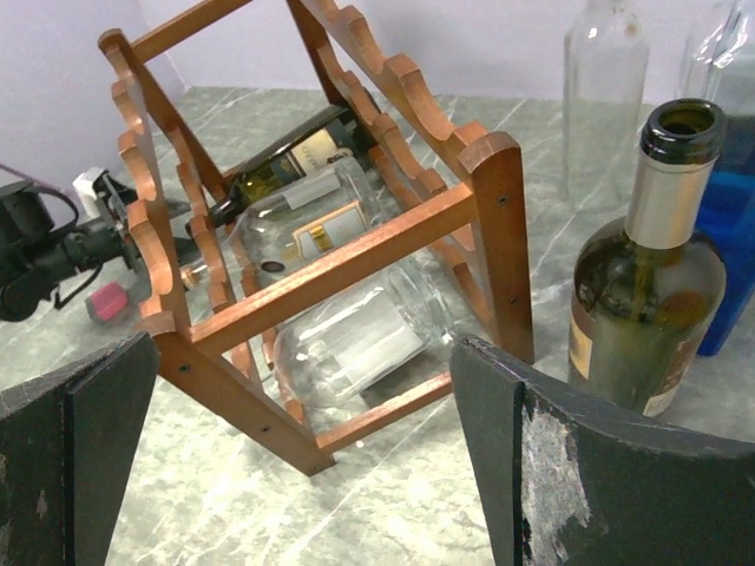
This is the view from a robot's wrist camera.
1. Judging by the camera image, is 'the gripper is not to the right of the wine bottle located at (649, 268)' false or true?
true
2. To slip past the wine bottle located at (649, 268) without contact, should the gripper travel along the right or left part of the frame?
left
